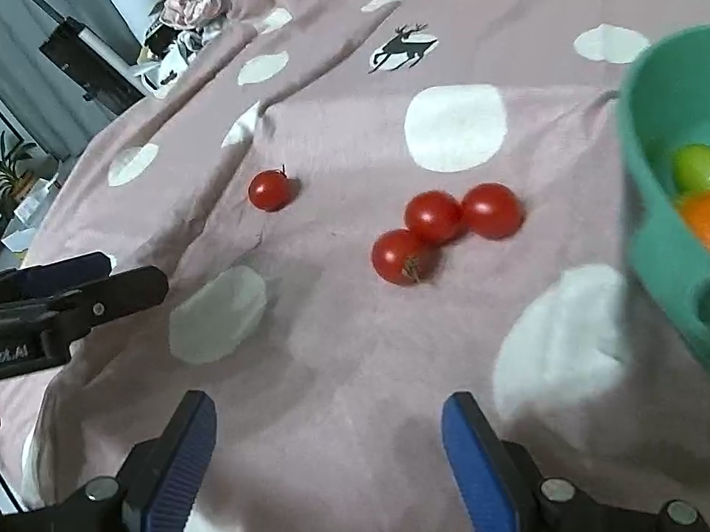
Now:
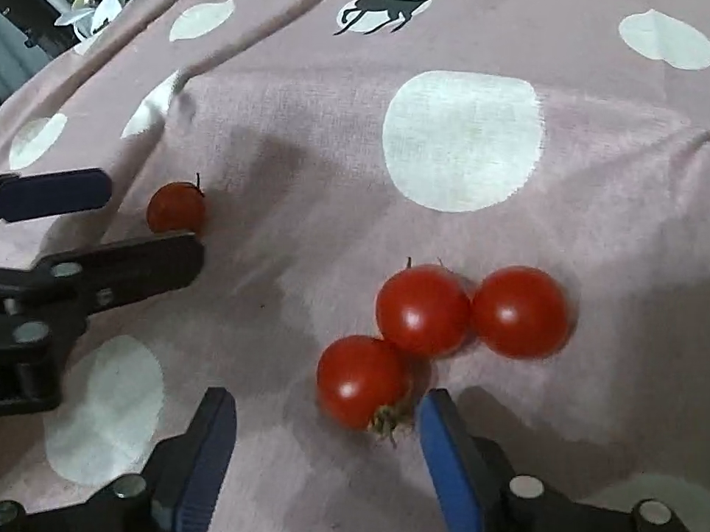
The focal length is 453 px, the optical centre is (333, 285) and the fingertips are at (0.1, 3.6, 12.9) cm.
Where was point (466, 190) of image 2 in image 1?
[460, 158]
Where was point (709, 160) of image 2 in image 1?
[611, 111]
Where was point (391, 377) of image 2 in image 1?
[414, 245]
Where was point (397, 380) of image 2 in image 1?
[418, 247]
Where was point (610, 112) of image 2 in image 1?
[547, 95]
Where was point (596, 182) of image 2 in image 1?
[540, 139]
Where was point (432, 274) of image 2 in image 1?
[437, 193]
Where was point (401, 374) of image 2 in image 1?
[420, 245]
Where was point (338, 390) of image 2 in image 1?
[384, 256]
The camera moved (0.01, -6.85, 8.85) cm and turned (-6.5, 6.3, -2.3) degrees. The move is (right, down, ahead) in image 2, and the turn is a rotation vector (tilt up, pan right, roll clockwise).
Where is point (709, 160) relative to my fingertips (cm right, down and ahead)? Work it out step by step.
Same point in image 1: (611, 111)
Lens distortion: too large to triangulate
Depth ≈ 11.6 cm
Right of the camera ≈ 13.6 cm
Down from the camera ≈ -4.5 cm
From the fingertips = (right, down, depth) - fingertips = (13.6, -4.5, 11.6) - (0.1, 3.6, 12.9) = (13.5, -8.1, -1.3) cm
Between the fingers? no
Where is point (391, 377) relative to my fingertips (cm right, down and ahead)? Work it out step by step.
Same point in image 1: (414, 245)
Lens distortion: small
Corrected for the turn = (414, 245) rotated by (6.5, -6.3, 2.3) degrees = (367, 196)
Shift in y = 196 - 377 = -181 px
Pixels from centre = 196 - 285 = -89 px
Depth = (focal length × move down - pixels from centre × move ahead) / shift = (453 × (-6.85) - (-89) × 8.85) / (-181) = (-3103.05 - (-787.65)) / (-181) = -2315.4 / (-181) = 12.8 cm
Right of the camera = (x - centre x) × depth / focal length = (391 - 333) × 12.8 / 453 = 1.6 cm
Down from the camera = (y - centre y) × depth / focal length = (377 - 285) × 12.8 / 453 = 2.6 cm
From the fingertips = (right, down, depth) - fingertips = (1.6, 2.6, 12.8) - (0.1, 3.6, 12.9) = (1.5, -1.0, -0.1) cm
Between the fingers? maybe
